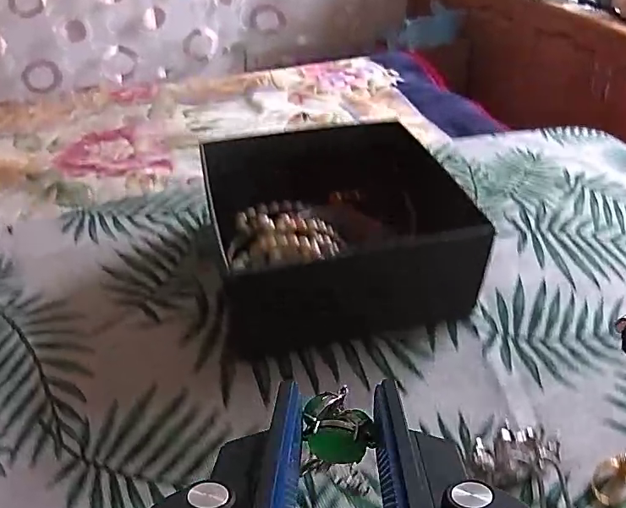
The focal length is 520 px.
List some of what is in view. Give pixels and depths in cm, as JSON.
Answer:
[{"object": "bed", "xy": [510, 233], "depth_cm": 32.7}]

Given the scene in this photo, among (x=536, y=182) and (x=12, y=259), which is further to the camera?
(x=536, y=182)

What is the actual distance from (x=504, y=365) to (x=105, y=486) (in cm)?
19.3

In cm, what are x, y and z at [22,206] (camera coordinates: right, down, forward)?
(-55.1, -9.2, 87.4)

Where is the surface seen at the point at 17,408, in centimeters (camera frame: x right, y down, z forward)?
(-14.4, 7.4, 21.5)

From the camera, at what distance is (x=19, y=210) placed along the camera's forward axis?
0.862 metres

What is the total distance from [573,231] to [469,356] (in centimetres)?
15.0

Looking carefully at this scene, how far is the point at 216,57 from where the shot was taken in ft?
6.593

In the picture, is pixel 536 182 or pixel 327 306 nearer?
pixel 327 306

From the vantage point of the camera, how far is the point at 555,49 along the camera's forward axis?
146.4 centimetres

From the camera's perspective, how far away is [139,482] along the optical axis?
0.627ft

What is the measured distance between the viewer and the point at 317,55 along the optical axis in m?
2.136

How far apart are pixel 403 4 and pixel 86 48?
1.366 m

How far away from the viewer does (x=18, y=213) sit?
2.811 ft

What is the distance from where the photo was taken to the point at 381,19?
7.001ft

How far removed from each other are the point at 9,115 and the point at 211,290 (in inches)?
48.87

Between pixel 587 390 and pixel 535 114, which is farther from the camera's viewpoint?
pixel 535 114

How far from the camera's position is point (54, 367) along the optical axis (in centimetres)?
23.7
